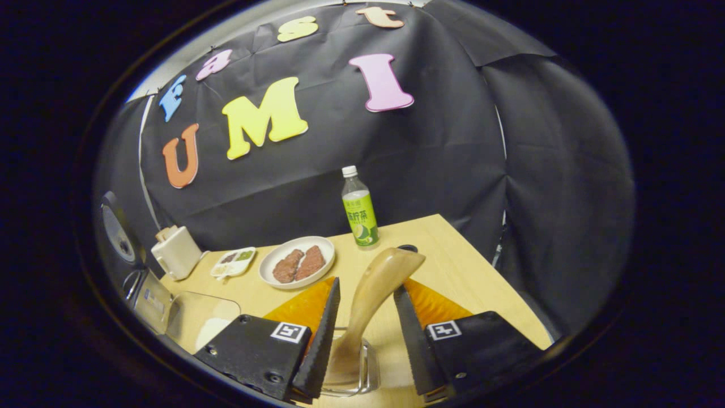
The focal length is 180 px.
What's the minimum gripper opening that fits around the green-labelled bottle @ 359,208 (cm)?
The breadth of the green-labelled bottle @ 359,208 is about 5.8 cm.
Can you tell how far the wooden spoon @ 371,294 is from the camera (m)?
Measured from the camera, the wooden spoon @ 371,294 is 0.101 m away.
